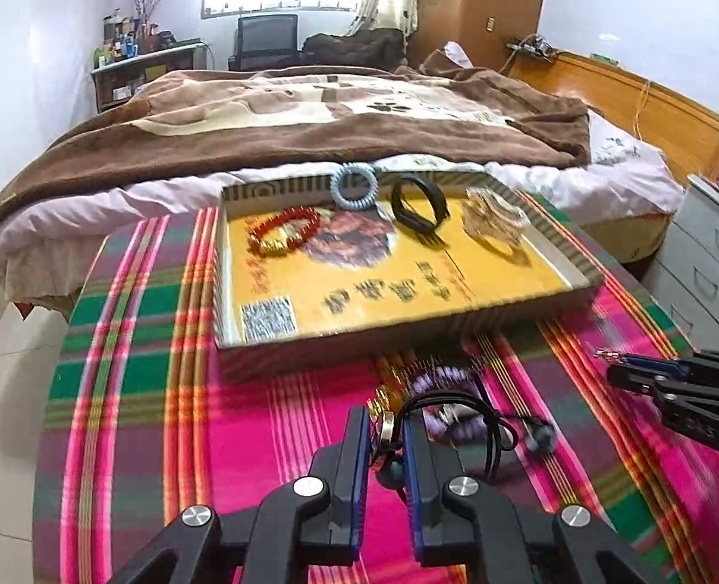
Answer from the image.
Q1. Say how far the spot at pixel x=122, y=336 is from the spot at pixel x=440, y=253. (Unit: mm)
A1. Roughly 287 millimeters.

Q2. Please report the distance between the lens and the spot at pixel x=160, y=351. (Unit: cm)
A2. The camera is 23 centimeters from the spot at pixel x=160, y=351.

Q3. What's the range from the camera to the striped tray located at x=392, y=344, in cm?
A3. Around 24 centimeters.

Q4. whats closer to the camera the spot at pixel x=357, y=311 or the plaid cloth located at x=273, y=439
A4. Going with the plaid cloth located at x=273, y=439.

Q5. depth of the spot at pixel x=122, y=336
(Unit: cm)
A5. The spot at pixel x=122, y=336 sits about 24 centimeters away.

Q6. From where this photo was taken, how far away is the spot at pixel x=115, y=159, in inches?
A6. It's roughly 22 inches from the lens.

